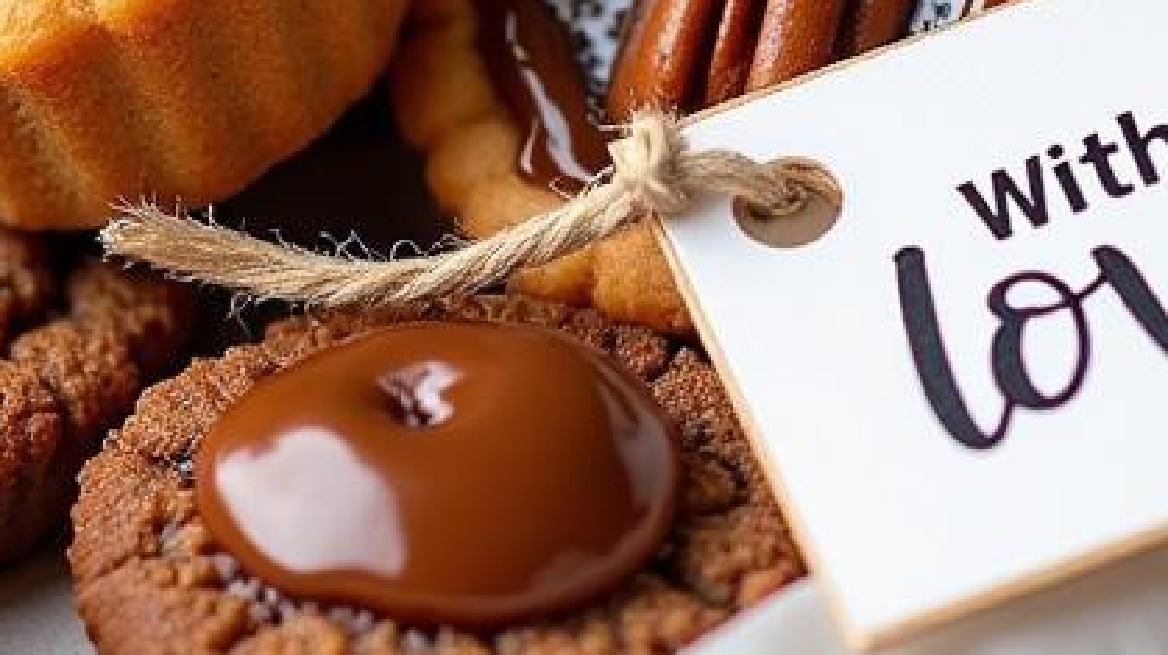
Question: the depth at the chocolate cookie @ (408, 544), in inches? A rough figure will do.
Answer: 15 in

